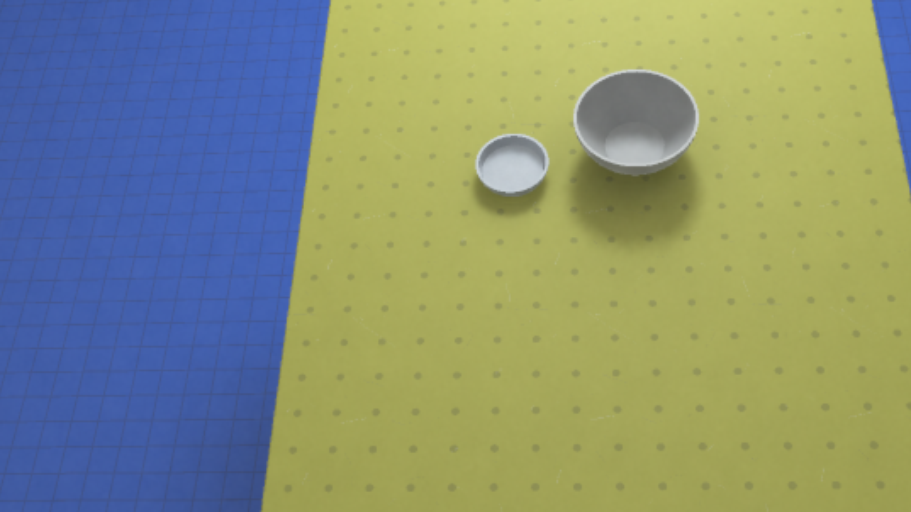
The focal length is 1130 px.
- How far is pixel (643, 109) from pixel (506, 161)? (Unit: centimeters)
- around 15.2 cm
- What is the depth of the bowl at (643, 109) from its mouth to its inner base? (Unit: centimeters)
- around 4.5 cm
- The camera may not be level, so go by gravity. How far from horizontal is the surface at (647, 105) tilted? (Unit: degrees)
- around 48°
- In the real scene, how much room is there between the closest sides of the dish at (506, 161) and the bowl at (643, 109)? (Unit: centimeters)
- around 3.6 cm
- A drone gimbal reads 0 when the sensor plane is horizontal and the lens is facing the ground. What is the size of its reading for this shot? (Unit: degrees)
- around 33°
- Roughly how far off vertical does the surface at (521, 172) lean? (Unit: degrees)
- around 90°
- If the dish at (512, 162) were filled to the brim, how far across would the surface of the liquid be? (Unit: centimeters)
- around 6.8 cm
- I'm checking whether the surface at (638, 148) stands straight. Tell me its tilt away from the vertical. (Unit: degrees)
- around 90°
